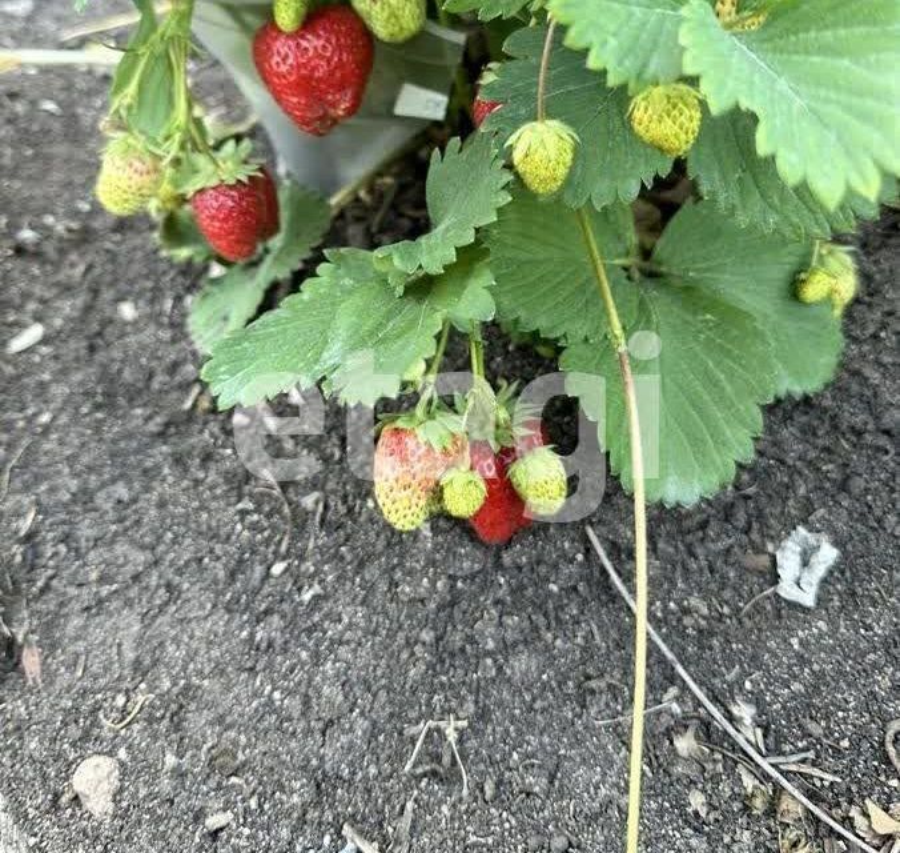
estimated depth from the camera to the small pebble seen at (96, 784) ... 0.489 meters
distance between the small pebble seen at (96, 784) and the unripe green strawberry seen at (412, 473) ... 0.141 meters
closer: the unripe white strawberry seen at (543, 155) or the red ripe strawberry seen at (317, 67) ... The unripe white strawberry
